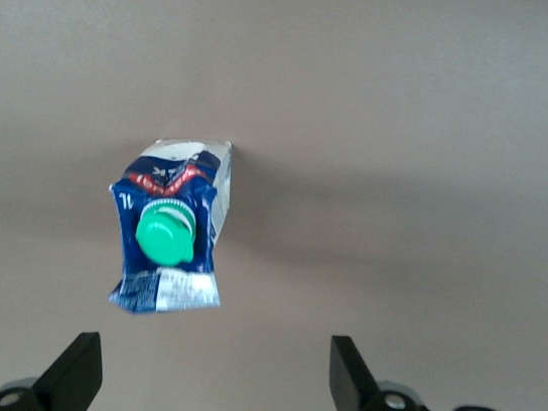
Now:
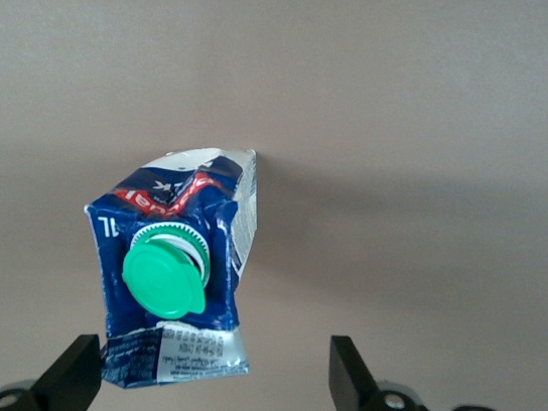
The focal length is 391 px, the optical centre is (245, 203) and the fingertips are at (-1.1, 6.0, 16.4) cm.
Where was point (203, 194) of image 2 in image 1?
[193, 182]
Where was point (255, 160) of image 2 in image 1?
[230, 151]
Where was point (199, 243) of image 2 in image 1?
[190, 215]
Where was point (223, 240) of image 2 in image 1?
[205, 214]
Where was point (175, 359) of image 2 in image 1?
[169, 294]
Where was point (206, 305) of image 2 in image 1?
[193, 256]
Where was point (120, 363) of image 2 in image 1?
[130, 295]
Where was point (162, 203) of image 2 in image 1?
[161, 186]
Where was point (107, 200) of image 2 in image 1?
[125, 183]
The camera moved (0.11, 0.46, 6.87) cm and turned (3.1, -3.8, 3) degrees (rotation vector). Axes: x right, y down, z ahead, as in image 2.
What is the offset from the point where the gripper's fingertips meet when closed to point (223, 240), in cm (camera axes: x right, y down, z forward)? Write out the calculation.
Same point in image 1: (205, 214)
Lens distortion: small
Without the rotation = (205, 214) rotated by (-3.1, 3.8, -3) degrees = (232, 237)
Disparity in x = 232 - 223 = 9 px, too small to triangulate
Depth ~ 14.8 cm
Right of the camera = (x - centre x) * depth / focal length = (223 - 245) * 14.8 / 391 = -0.8 cm
Down from the camera = (y - centre y) * depth / focal length = (240 - 203) * 14.8 / 391 = 1.4 cm
Offset = (right, down, depth) - fingertips = (-0.8, 1.4, 14.8) - (-1.1, 6.0, 16.4) = (0.3, -4.6, -1.6) cm
Between the fingers? no
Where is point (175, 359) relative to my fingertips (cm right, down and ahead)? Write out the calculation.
Same point in image 1: (169, 294)
Lens distortion: small
Without the rotation = (169, 294) rotated by (-3.1, 3.8, -3) degrees = (200, 319)
Disparity in y = 319 - 359 = -40 px
Pixels from centre = 319 - 203 = 116 px
Depth = (focal length * move down - pixels from centre * move ahead) / disparity = (391 * 0.46 - 116 * 6.87) / (-40) = (179.86 - 796.92) / (-40) = -617.06 / (-40) = 15.4 cm
Right of the camera = (x - centre x) * depth / focal length = (175 - 245) * 15.4 / 391 = -2.8 cm
Down from the camera = (y - centre y) * depth / focal length = (359 - 203) * 15.4 / 391 = 6.1 cm
Offset = (right, down, depth) - fingertips = (-2.8, 6.1, 15.4) - (-1.1, 6.0, 16.4) = (-1.7, 0.1, -1.0) cm
Between the fingers? yes
